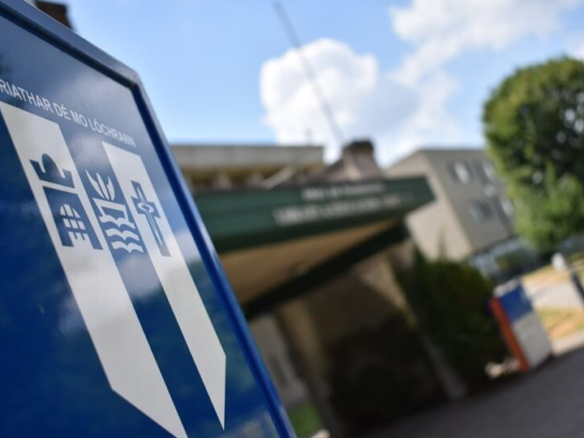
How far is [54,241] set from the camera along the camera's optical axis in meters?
1.57

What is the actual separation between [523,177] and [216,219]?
31781mm

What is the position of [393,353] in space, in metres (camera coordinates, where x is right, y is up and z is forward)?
(2.13, -2.81, 12.90)

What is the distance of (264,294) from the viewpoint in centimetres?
1475

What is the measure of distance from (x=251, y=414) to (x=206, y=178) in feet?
112

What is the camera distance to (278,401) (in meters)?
2.30

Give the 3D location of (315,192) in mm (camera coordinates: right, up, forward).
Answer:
(380, 419, 9770)

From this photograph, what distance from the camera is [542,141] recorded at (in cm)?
3507

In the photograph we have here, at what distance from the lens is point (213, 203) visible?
25.2ft

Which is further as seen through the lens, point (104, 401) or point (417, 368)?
point (417, 368)

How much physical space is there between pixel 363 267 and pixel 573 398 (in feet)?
19.8

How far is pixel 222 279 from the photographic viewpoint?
7.91 feet

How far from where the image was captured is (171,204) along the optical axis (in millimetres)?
2361

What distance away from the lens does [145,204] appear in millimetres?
2136

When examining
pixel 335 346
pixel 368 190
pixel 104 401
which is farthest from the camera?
pixel 335 346

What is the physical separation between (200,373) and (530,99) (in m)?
36.9

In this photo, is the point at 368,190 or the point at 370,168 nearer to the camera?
the point at 368,190

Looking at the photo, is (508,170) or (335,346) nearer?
(335,346)

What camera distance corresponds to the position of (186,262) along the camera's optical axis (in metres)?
2.21

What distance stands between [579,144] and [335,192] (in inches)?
1156

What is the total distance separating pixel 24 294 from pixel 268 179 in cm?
3839

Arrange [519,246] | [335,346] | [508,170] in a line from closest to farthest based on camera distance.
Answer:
[335,346] < [508,170] < [519,246]

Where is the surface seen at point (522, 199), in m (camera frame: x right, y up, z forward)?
(13.55, 1.17, 36.22)
